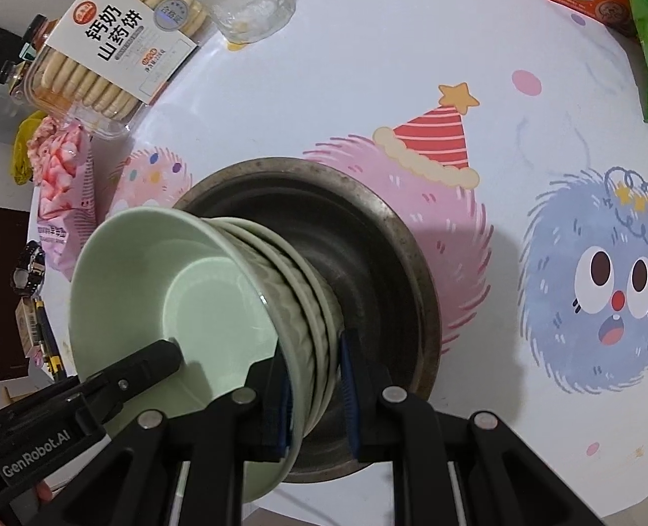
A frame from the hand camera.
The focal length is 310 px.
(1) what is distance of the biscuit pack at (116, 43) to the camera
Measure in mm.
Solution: 181 mm
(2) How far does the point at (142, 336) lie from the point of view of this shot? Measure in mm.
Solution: 137 mm
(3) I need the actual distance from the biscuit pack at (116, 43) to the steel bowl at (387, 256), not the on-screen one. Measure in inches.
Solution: 12.1 in
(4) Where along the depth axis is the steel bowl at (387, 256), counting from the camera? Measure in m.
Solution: 0.141 m
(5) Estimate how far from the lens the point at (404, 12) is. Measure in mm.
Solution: 186 mm
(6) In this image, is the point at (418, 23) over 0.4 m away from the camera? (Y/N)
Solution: N
